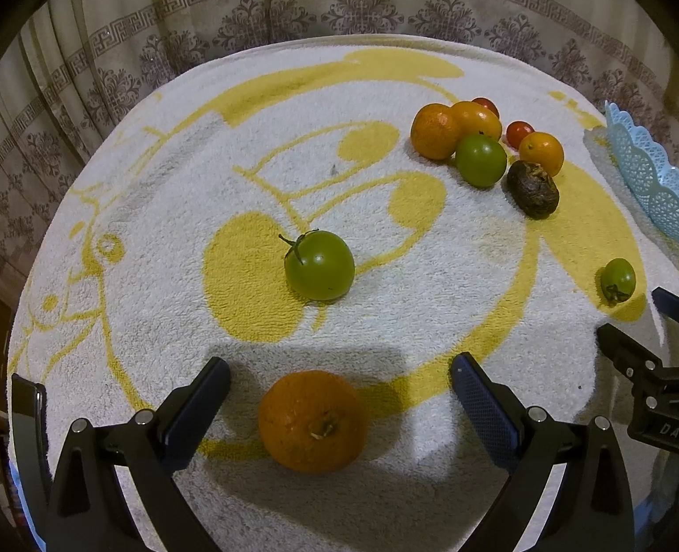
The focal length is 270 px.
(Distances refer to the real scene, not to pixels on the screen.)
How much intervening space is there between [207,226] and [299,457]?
130 mm

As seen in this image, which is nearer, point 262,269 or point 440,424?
point 440,424

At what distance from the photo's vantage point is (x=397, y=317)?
0.12m

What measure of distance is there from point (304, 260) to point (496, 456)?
0.10 metres

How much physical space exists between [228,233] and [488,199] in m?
0.16

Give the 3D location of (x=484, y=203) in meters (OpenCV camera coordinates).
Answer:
(0.089, -0.045, 0.145)

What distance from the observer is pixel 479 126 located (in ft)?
0.49

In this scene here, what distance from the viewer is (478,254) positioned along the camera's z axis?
0.13 metres

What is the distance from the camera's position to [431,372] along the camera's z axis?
0.10 meters

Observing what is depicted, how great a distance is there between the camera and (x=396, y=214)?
0.14 metres

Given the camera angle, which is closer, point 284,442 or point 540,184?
point 284,442

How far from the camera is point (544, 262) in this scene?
12.4 cm

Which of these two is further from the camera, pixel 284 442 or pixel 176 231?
pixel 176 231

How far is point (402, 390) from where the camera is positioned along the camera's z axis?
0.10 meters

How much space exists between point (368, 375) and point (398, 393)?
1.5 centimetres

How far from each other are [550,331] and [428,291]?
0.235 ft

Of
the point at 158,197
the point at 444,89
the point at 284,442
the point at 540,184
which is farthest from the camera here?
the point at 444,89

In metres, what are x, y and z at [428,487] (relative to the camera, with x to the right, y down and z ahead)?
(0.036, 0.086, 0.081)

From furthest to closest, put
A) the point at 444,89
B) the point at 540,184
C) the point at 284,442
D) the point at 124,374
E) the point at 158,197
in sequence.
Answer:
the point at 444,89 → the point at 158,197 → the point at 540,184 → the point at 124,374 → the point at 284,442

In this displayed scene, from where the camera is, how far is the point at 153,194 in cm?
16.1

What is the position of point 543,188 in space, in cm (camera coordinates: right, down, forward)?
(12.6, -5.5, 12.6)

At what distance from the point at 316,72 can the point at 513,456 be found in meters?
0.33

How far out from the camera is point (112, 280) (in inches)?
5.16
